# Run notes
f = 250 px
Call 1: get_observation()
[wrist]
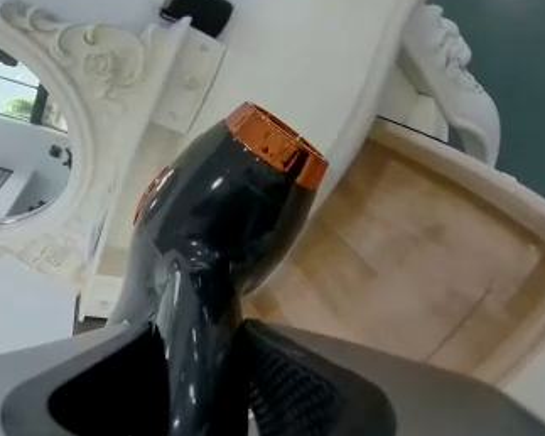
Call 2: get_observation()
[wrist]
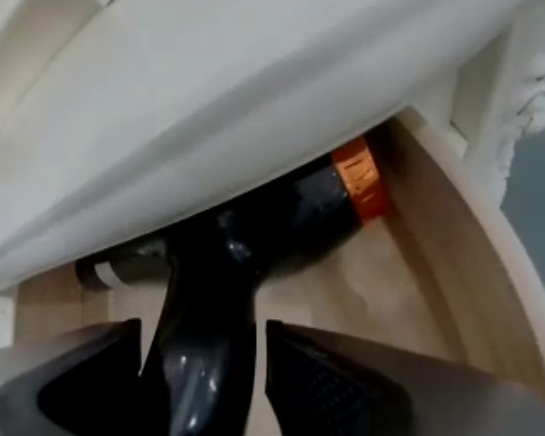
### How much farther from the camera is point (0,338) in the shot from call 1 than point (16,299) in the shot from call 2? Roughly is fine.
17 inches

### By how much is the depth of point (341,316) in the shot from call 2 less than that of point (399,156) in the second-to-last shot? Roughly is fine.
6 inches

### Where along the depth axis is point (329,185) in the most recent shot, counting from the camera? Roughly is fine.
About 5 inches

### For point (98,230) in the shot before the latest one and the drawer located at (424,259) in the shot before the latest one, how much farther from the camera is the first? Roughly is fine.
About 8 inches

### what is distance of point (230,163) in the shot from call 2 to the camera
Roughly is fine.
About 2 inches

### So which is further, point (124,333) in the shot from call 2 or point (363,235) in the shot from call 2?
Point (363,235) in the shot from call 2

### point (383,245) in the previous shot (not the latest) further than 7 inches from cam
Yep

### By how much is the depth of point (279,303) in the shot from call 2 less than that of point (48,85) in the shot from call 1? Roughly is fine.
6 inches

